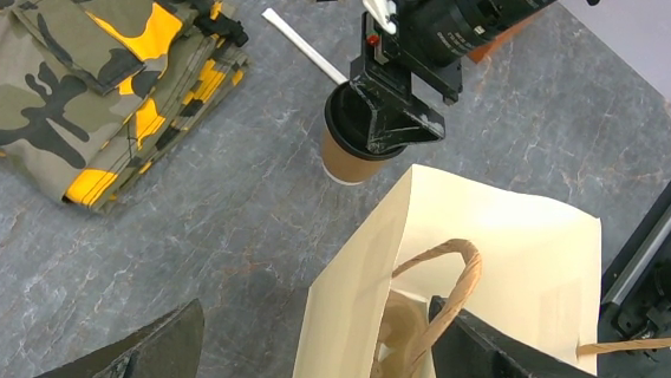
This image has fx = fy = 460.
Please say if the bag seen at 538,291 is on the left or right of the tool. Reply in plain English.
Compared with the jaws, the bag seen at 538,291 is off to the right.
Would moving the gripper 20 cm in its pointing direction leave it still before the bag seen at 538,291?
no
